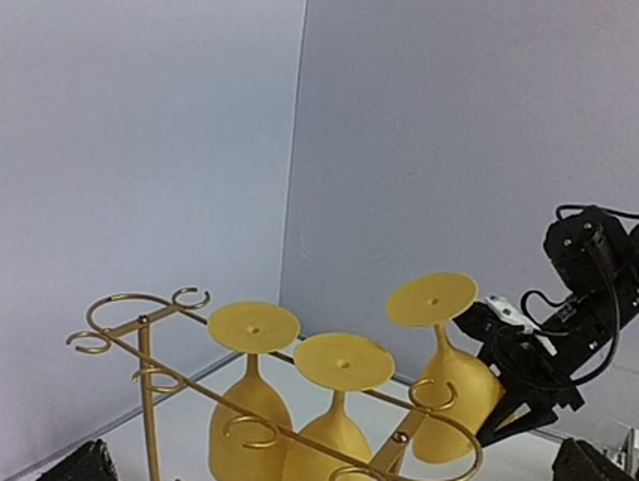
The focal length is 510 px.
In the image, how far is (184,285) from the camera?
828 millimetres

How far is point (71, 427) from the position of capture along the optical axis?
2.225 ft

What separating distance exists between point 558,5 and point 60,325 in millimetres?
855

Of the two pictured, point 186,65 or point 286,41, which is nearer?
point 186,65

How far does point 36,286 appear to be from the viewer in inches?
22.99

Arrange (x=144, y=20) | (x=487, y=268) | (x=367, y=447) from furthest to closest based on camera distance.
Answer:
1. (x=487, y=268)
2. (x=144, y=20)
3. (x=367, y=447)

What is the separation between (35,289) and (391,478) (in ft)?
1.69

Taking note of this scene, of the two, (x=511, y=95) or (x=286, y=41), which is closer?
(x=511, y=95)

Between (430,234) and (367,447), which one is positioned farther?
(430,234)

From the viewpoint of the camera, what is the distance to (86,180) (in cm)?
61.0

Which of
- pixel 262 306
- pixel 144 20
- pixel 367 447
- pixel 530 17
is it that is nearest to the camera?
pixel 367 447

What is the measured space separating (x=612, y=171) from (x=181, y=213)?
668 mm

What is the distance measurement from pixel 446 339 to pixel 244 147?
55.5cm

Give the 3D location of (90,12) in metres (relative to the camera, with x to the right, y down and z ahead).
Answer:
(-0.281, -0.272, 0.536)

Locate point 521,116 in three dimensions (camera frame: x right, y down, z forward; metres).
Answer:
(0.314, -0.192, 0.735)

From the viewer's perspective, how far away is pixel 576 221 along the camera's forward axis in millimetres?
412

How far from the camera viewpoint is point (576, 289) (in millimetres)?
412

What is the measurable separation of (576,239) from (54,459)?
2.393 feet

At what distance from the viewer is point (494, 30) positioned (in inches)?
28.31

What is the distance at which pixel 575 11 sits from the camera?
2.114 ft

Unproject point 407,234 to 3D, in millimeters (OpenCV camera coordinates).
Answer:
(155, -10, 890)

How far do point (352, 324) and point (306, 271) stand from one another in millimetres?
141

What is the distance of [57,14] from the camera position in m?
0.50
